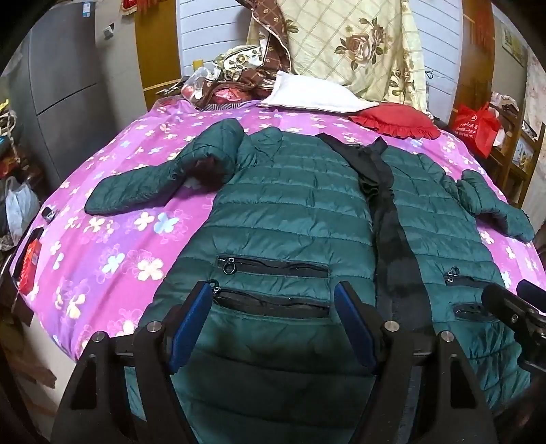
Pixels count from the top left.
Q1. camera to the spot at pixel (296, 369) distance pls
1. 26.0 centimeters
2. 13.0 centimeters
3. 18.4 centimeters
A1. 2

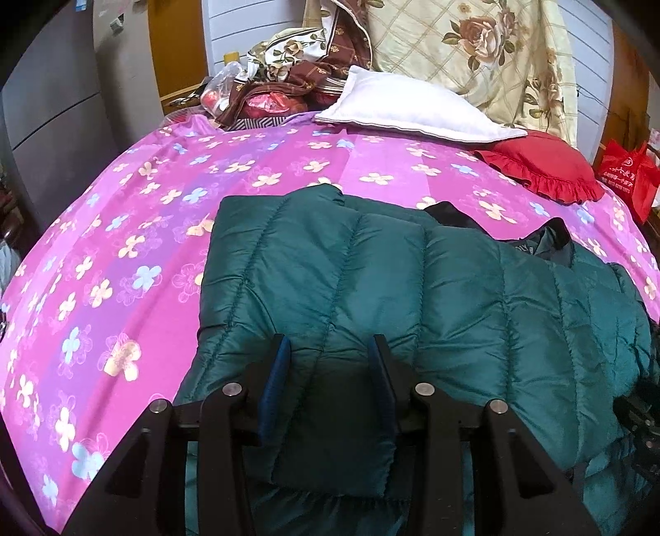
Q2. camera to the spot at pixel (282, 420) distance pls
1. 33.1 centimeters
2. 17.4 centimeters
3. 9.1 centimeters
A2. 3

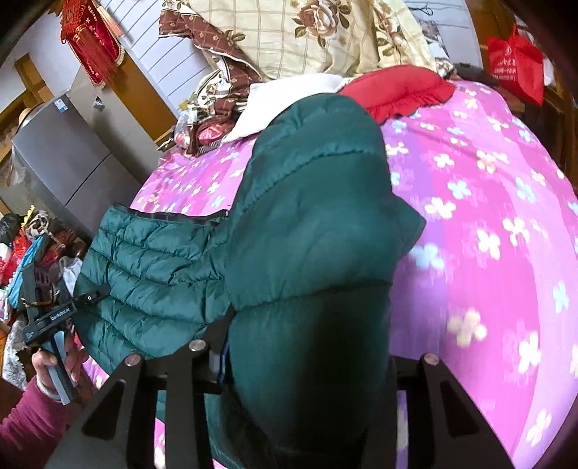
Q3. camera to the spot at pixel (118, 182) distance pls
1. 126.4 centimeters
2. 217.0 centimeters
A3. 1

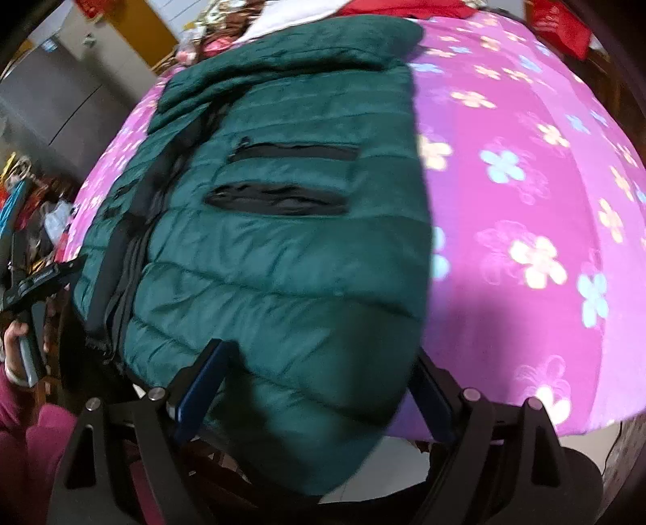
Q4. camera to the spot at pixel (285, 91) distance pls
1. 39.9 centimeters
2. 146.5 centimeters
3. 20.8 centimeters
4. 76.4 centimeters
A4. 3

